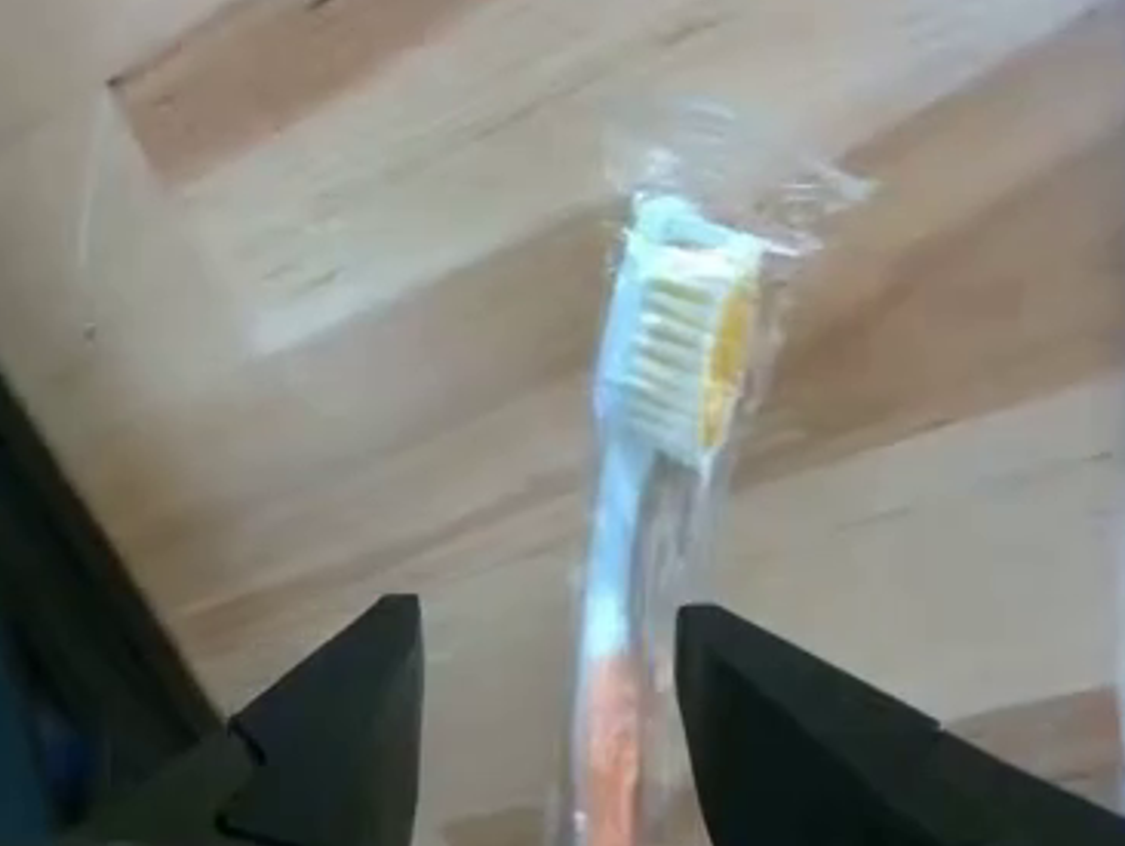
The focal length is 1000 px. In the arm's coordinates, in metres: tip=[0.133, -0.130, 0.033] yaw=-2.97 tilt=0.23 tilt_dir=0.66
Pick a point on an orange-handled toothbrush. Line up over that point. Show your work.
Orange-handled toothbrush: pixel (610, 736)
Where the gripper would land: (586, 485)
Offset right in the image ≈ 0.006 m
Offset up in the image ≈ -0.045 m
Image right, in the arm's axes = (cos(yaw), sin(yaw)) = (cos(-2.97), sin(-2.97)) = (-0.985, -0.171)
Image up, in the arm's axes = (-sin(yaw), cos(yaw)) = (0.171, -0.985)
Move = offset right × image right + offset up × image up = 0.006 × (-0.985, -0.171) + (-0.045) × (0.171, -0.985) = (-0.014, 0.043) m
New position = tip + move = (0.133, -0.130) + (-0.014, 0.043) = (0.119, -0.087) m
Distance to move = √((-0.014)² + 0.043²) = 0.045 m
Lined up already (within 0.02 m)? 0.045 ≥ 0.02, so no
